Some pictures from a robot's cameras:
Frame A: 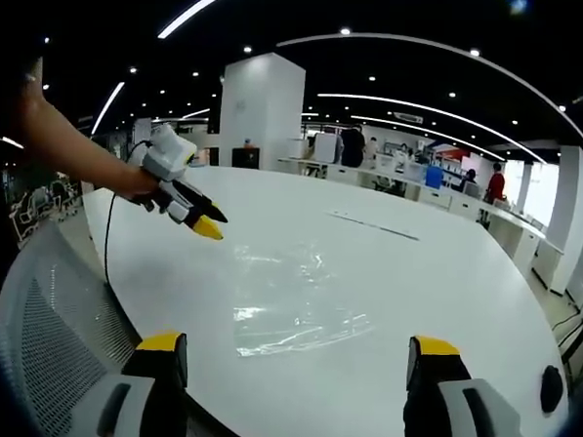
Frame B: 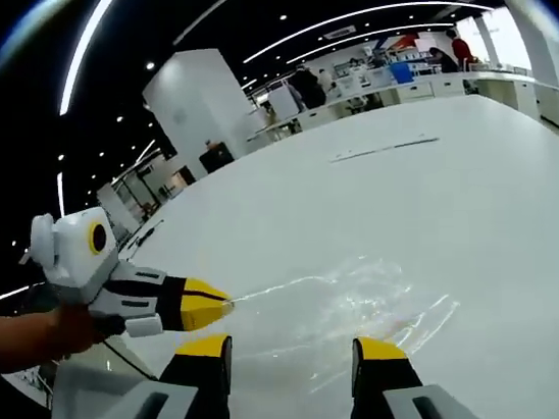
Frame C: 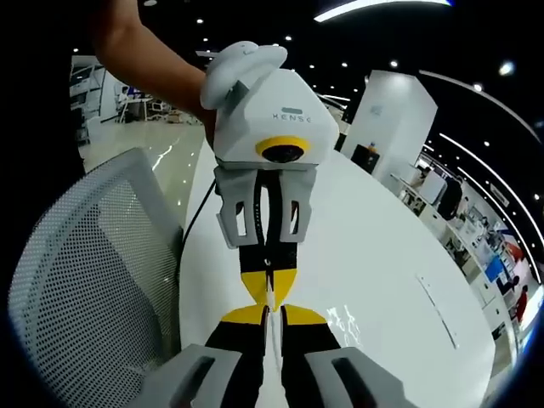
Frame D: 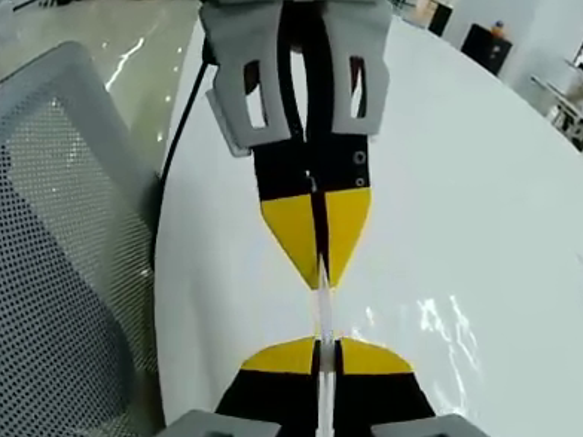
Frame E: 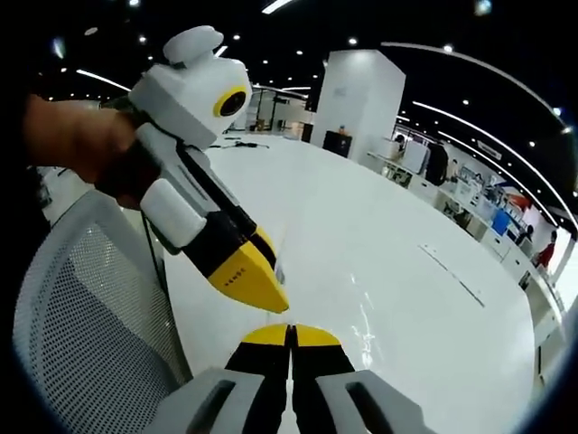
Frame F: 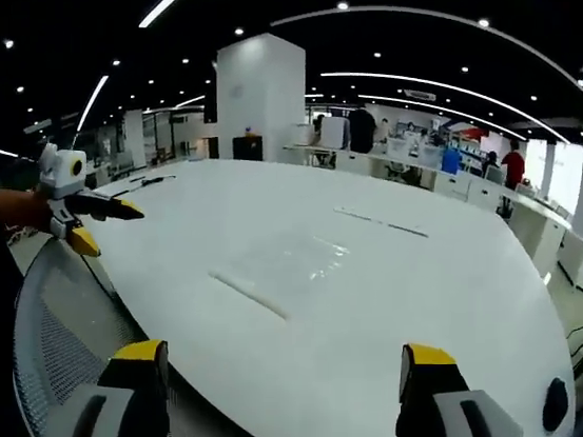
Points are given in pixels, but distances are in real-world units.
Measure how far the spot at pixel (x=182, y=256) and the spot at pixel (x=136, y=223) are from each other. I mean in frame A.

294 millimetres

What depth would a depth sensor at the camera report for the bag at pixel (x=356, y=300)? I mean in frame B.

196 millimetres

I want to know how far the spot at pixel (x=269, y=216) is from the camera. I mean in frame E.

434 millimetres

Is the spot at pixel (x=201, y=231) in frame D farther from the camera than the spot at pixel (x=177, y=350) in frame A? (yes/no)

yes

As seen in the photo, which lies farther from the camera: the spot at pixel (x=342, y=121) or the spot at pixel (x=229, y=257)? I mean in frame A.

the spot at pixel (x=342, y=121)

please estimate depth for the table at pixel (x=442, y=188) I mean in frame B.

262 millimetres

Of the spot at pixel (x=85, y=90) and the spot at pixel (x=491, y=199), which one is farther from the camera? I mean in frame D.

the spot at pixel (x=491, y=199)

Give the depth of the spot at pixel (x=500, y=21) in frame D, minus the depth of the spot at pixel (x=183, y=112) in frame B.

-772 millimetres

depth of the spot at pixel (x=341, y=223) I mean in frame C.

482 millimetres

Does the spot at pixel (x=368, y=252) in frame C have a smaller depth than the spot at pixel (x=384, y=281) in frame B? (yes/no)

no

